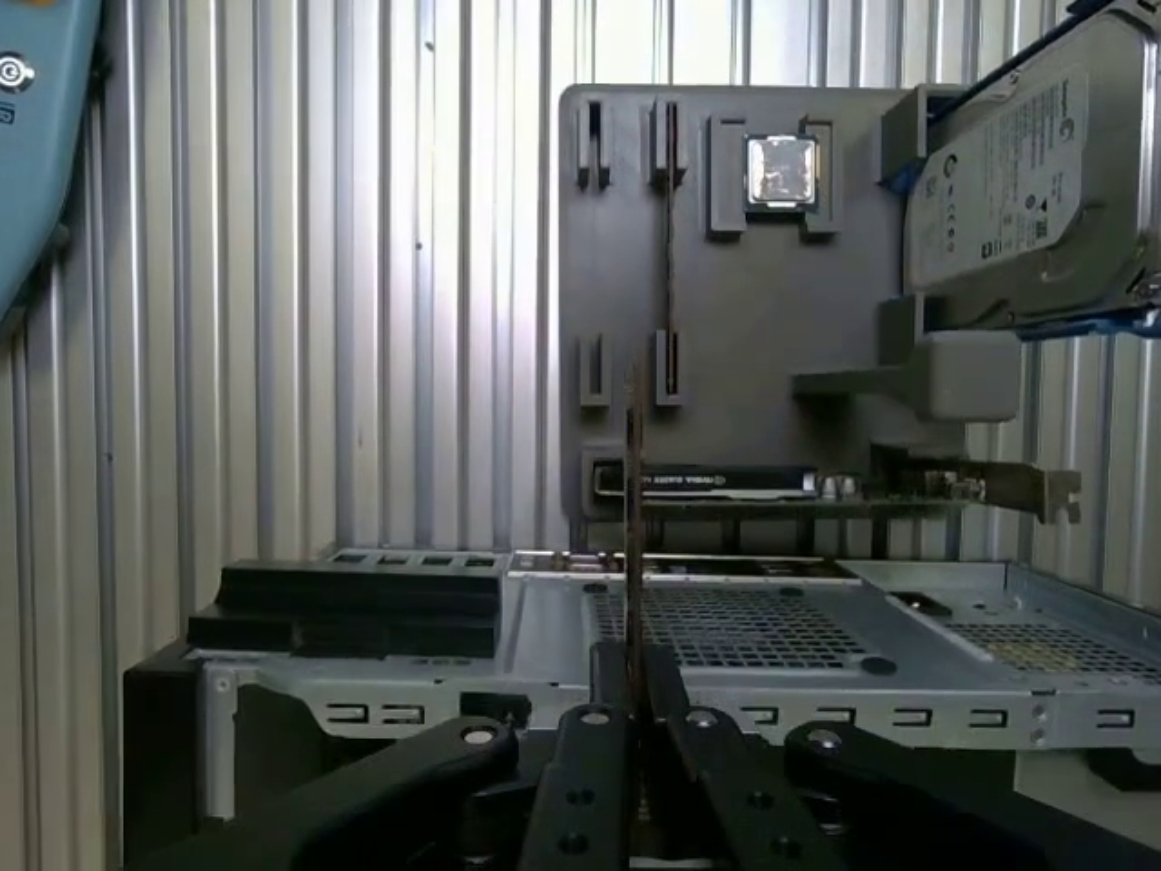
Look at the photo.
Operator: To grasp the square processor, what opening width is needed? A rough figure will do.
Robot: 3 cm or so.
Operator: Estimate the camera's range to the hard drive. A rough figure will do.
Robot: Roughly 26 cm from the viewpoint.
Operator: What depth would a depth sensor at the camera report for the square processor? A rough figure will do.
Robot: It's about 34 cm away.
